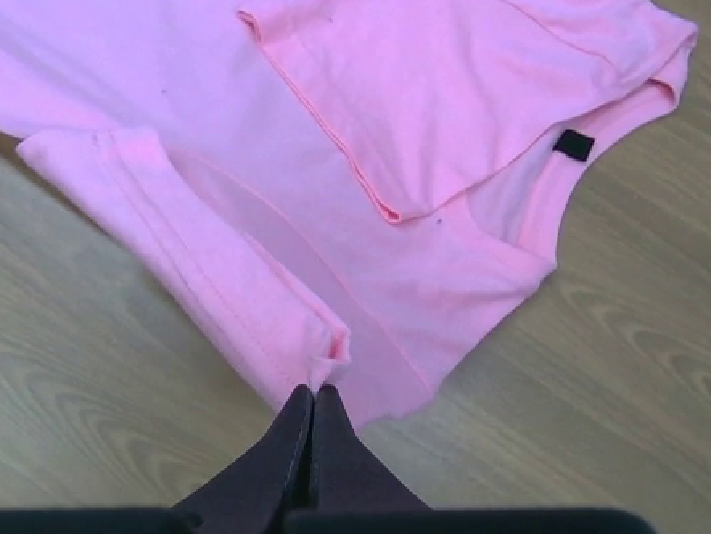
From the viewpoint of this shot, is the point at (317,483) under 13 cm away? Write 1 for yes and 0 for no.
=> 1
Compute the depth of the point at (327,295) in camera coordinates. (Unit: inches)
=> around 14.1 in
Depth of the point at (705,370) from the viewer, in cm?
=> around 38.5 cm
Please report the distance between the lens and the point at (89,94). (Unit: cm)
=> around 36.4 cm
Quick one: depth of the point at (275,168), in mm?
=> around 371 mm
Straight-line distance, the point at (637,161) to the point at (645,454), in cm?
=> around 18.0 cm
